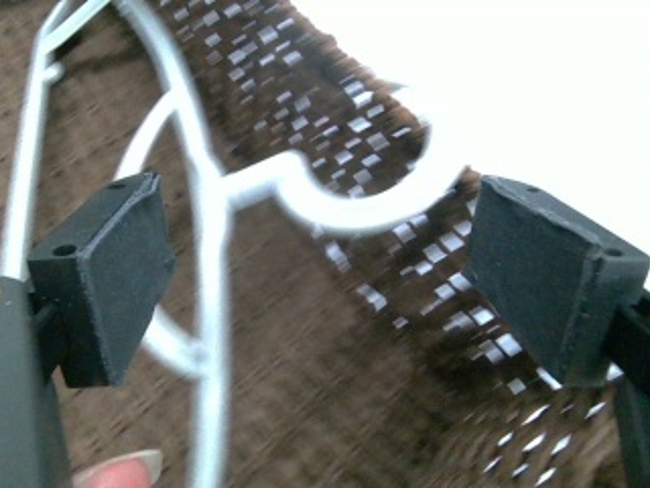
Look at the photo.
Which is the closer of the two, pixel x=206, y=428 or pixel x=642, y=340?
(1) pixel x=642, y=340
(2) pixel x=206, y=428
1
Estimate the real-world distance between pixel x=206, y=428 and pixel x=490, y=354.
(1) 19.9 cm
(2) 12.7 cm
2
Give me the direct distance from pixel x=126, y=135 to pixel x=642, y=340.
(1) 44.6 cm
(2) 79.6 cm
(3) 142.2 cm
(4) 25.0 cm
4
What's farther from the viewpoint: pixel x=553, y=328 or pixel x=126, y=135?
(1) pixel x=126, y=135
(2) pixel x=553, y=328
1
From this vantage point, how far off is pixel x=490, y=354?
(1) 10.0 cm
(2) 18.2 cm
2
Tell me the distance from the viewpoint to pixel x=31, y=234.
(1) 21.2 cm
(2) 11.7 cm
1
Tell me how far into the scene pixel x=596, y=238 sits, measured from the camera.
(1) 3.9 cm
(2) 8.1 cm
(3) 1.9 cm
2
